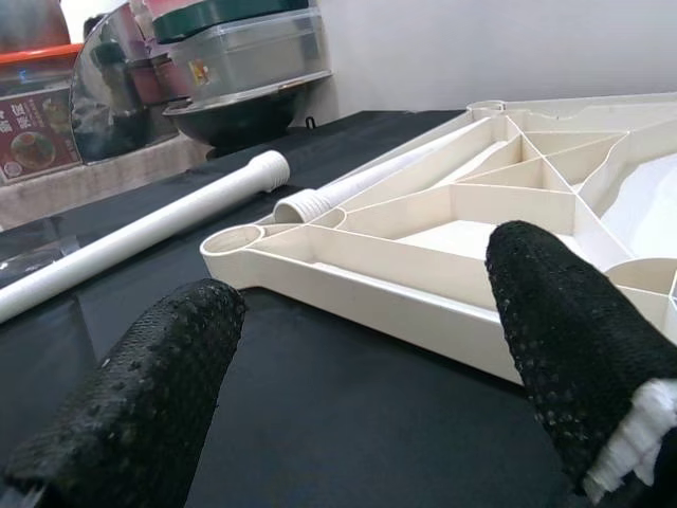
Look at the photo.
<question>In a horizontally flipped copy of this photo, which side of the white tube would the orange lid be on: right or left?</question>
<answer>right</answer>
<question>To pan the camera from the orange lid toward the white tube, which way should it not turn, right or left?</question>
<answer>left</answer>
<question>Assuming the white tube and the orange lid were identical in real size, which would cover more pixels, the white tube or the orange lid?</question>
<answer>the white tube</answer>
